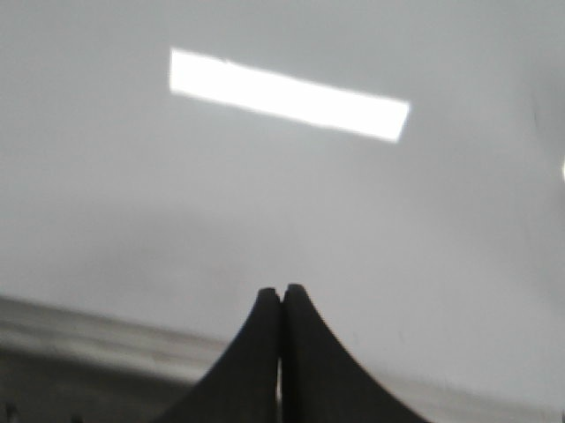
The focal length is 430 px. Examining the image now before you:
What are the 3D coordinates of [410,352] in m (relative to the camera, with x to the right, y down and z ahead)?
(0.059, 0.071, 0.206)

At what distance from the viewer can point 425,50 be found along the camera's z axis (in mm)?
246

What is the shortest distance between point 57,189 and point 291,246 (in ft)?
0.356

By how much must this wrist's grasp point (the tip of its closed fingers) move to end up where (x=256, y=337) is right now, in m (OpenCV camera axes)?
(-0.007, -0.005, -0.030)

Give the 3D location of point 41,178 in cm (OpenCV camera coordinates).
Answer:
(-10.8, -1.1, 19.3)

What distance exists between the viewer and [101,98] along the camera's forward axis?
0.687 ft

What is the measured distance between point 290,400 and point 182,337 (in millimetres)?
114

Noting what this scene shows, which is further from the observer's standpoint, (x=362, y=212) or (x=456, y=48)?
(x=456, y=48)

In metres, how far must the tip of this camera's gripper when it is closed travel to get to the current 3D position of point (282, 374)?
0.022

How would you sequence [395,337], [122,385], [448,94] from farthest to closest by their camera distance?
[448,94], [395,337], [122,385]

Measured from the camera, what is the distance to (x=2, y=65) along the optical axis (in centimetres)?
20.7

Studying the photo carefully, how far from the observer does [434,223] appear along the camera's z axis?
0.221 m

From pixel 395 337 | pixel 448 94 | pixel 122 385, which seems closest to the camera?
pixel 122 385

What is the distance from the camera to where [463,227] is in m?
0.223

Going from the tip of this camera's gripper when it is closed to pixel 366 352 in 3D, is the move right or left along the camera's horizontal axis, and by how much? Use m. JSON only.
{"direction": "right", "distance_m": 0.037}

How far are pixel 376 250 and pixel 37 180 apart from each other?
0.523 ft

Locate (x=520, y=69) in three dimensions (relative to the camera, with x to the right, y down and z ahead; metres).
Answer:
(0.134, -0.076, 0.249)

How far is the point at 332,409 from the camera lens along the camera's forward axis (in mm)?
64

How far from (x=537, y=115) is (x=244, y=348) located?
0.231 meters

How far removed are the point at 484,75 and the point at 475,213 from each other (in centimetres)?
8.1

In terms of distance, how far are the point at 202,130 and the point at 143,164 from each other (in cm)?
3.2

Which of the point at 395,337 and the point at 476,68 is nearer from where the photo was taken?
the point at 395,337

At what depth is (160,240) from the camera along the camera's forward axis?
19.7 cm

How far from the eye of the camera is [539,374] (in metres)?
0.214

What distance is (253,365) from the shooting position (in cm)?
7.7

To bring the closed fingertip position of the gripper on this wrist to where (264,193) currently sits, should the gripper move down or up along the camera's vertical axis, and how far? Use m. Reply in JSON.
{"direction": "up", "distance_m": 0.036}

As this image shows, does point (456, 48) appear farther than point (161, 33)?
Yes
